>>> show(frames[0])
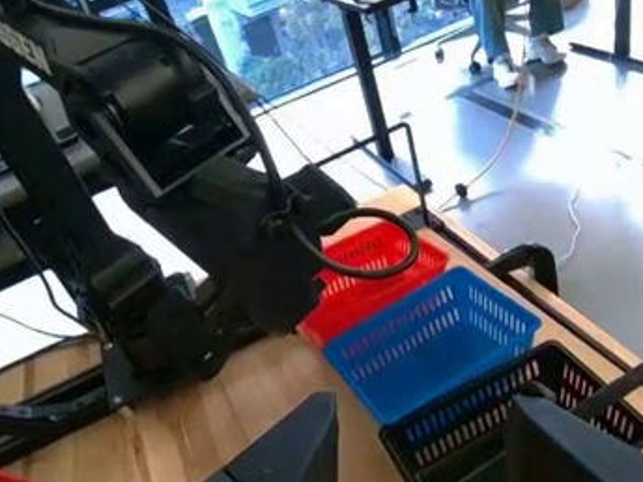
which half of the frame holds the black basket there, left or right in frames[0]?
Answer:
Right.
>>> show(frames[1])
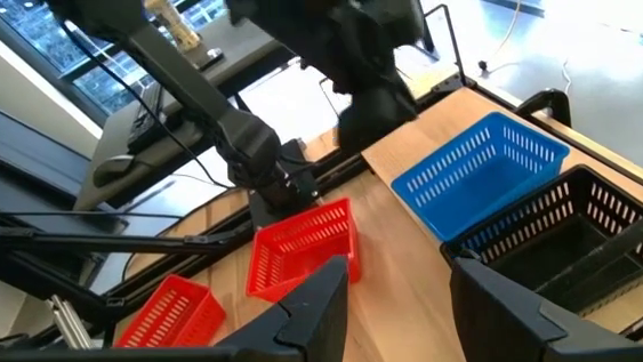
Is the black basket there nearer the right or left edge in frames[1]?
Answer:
Right.
